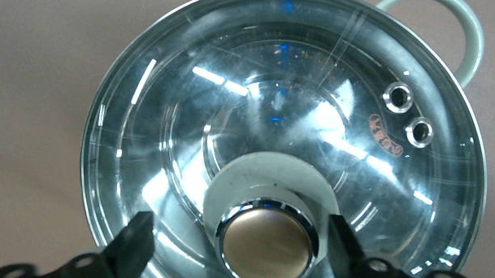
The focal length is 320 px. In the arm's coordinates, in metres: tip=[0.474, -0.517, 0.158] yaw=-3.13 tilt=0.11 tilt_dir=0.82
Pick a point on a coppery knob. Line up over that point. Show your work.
Coppery knob: at (269, 245)
Spot straight below the gripper: (241, 232)
Offset right in the image ≈ 0.015 m
Offset up in the image ≈ 0.006 m, ignoring height (the point only appears below the landing spot because of the viewpoint)
Image right, in the arm's axes = (cos(yaw), sin(yaw)) = (cos(-3.13), sin(-3.13)) = (-1.000, -0.012)
Image up, in the arm's axes = (-sin(yaw), cos(yaw)) = (0.012, -1.000)
Move = offset right × image right + offset up × image up = 0.015 × (-1.000, -0.012) + 0.006 × (0.012, -1.000) = (-0.015, -0.006) m
Goal = tip + move = (0.474, -0.517) + (-0.015, -0.006) = (0.459, -0.523) m
Distance to move = √((-0.015)² + (-0.006)²) = 0.016 m
Already lined up (within 0.02 m)? 0.016 < 0.02, so yes
